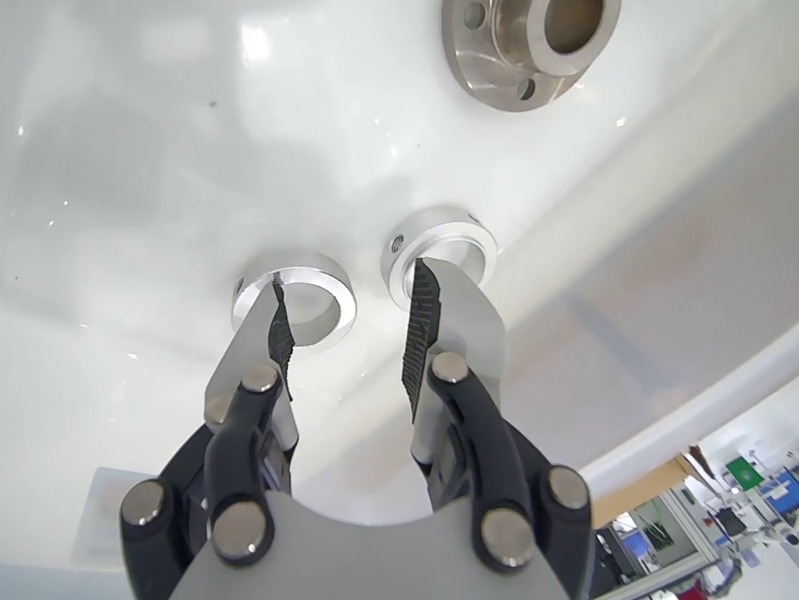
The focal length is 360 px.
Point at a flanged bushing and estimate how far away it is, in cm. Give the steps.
Location: (483, 41)
Edge pixels: (441, 14), (619, 14)
Span in pixels = 619 − 441 = 178 px
True span ≈ 4.7 cm
Distance = focal length × true span ÷ span in pixels = 360 × 4.7 ÷ 178 = 9.5 cm
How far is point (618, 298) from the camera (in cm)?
17.8
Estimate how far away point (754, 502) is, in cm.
414.5
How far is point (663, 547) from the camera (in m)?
2.01
